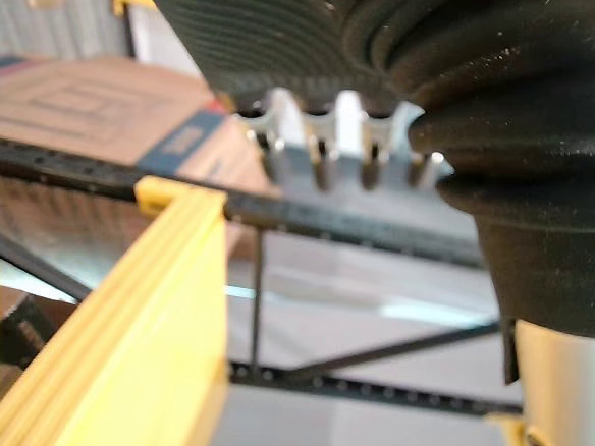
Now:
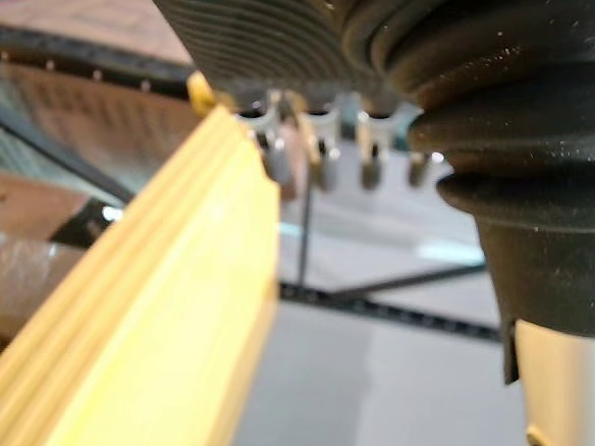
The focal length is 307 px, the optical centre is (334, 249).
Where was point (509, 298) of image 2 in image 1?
on the gripper
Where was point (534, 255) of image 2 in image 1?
on the gripper
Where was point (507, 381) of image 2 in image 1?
on the gripper
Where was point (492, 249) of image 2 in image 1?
on the gripper
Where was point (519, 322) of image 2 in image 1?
on the gripper
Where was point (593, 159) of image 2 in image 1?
on the gripper
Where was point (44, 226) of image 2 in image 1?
out of view
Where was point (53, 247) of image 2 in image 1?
out of view
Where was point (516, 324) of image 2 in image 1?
on the gripper
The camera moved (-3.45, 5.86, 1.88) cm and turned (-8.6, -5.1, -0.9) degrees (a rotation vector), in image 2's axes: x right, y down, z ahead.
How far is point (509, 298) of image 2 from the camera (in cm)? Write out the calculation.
In image 1: it moves with the camera, so can't triangulate
Estimated depth ≈ 8.2 cm
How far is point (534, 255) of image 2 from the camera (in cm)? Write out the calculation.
In image 1: it moves with the camera, so can't triangulate
Estimated depth ≈ 7.1 cm
